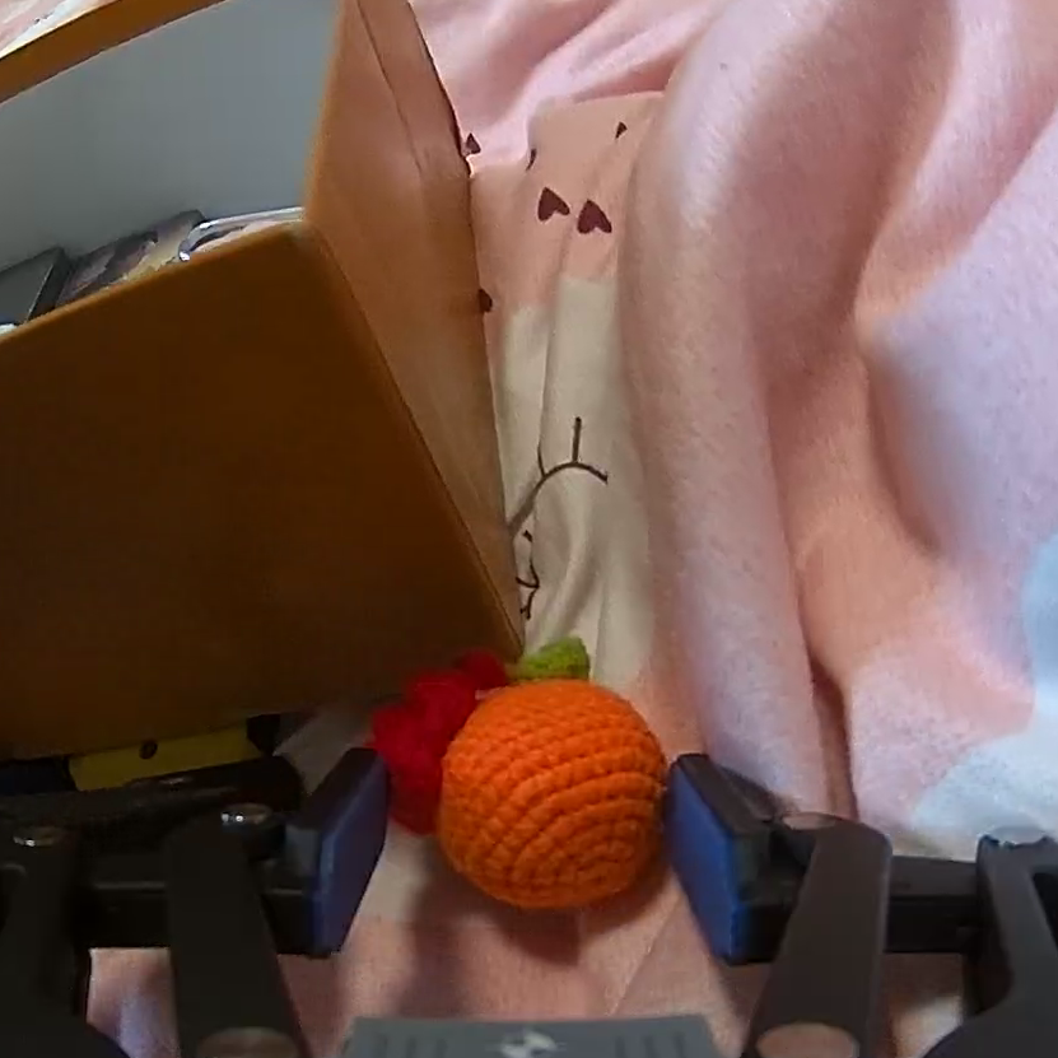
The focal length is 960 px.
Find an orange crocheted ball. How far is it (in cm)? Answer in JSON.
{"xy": [549, 781], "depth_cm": 12.7}
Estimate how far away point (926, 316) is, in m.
0.125
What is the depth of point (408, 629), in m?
0.192
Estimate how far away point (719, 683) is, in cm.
13.3
